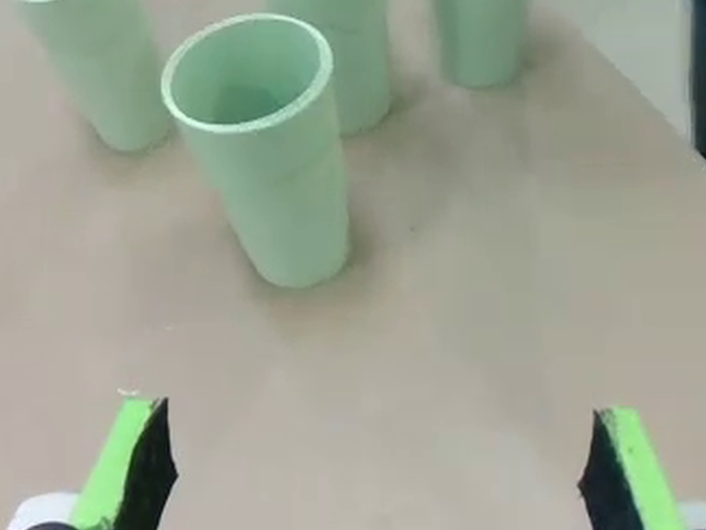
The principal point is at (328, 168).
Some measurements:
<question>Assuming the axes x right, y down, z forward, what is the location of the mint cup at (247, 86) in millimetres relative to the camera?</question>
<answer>(-46, -54, 455)</answer>
